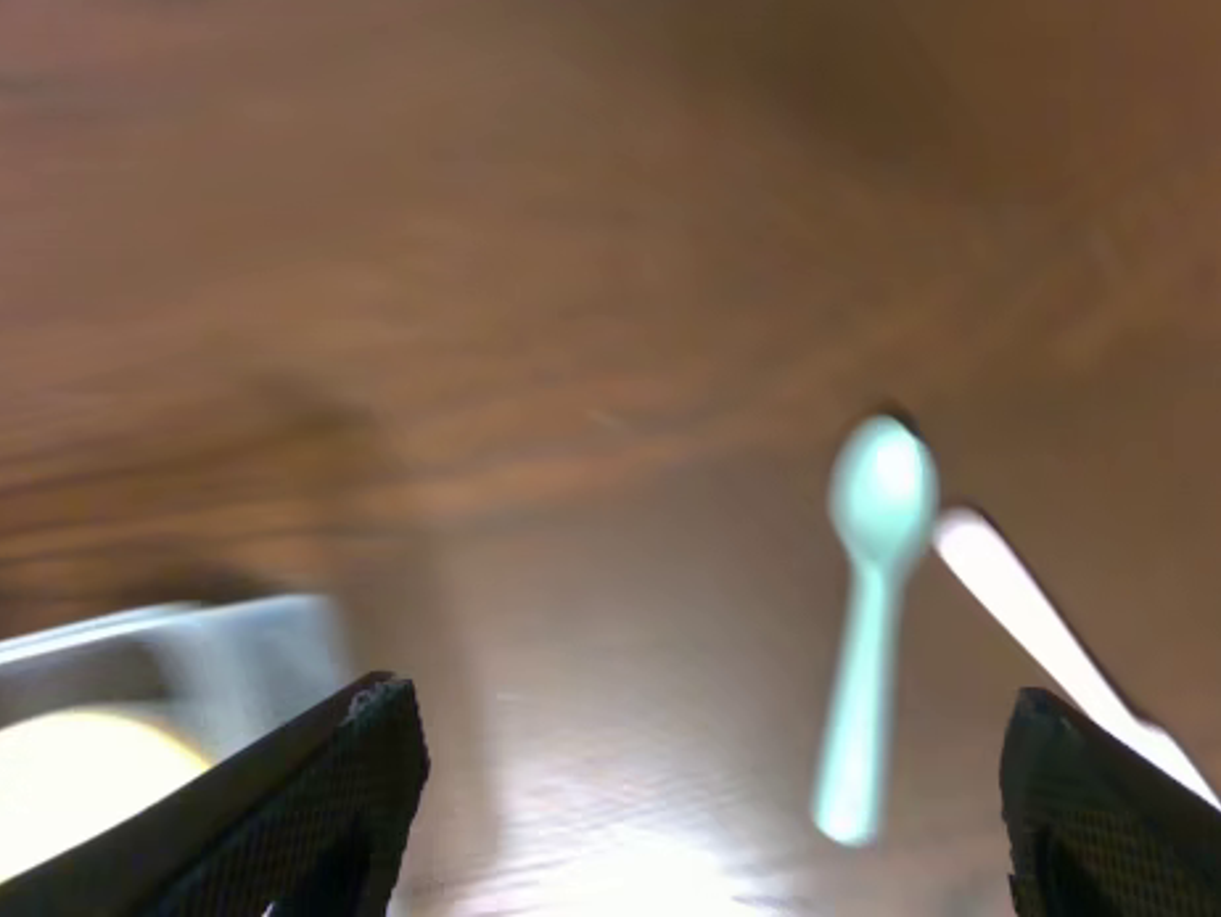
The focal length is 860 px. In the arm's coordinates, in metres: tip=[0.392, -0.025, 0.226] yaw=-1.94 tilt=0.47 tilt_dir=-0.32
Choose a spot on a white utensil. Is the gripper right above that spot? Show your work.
White utensil: pixel (976, 550)
Where the gripper would land: (719, 552)
Offset right in the image ≈ 0.097 m
Offset up in the image ≈ 0.002 m
Image right, in the arm's axes = (cos(yaw), sin(yaw)) = (cos(-1.94), sin(-1.94)) = (-0.361, -0.933)
Image up, in the arm's axes = (-sin(yaw), cos(yaw)) = (0.933, -0.361)
Move = offset right × image right + offset up × image up = 0.097 × (-0.361, -0.933) + 0.002 × (0.933, -0.361) = (-0.033, -0.091) m
Target = tip + move = (0.392, -0.025) + (-0.033, -0.091) = (0.359, -0.116) m
Length of the move = √((-0.033)² + (-0.091)²) = 0.097 m
Lined up (within 0.02 m)? 0.097 ≥ 0.02, so no
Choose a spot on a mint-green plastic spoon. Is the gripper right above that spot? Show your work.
Mint-green plastic spoon: pixel (886, 471)
Where the gripper would land: (719, 552)
Offset right in the image ≈ 0.063 m
Offset up in the image ≈ 0.032 m
Image right, in the arm's axes = (cos(yaw), sin(yaw)) = (cos(-1.94), sin(-1.94)) = (-0.361, -0.933)
Image up, in the arm's axes = (-sin(yaw), cos(yaw)) = (0.933, -0.361)
Move = offset right × image right + offset up × image up = 0.063 × (-0.361, -0.933) + 0.032 × (0.933, -0.361) = (0.007, -0.070) m
Target = tip + move = (0.392, -0.025) + (0.007, -0.070) = (0.399, -0.095) m
Length of the move = √(0.007² + (-0.070)²) = 0.070 m
Lined up (within 0.02 m)? 0.070 ≥ 0.02, so no
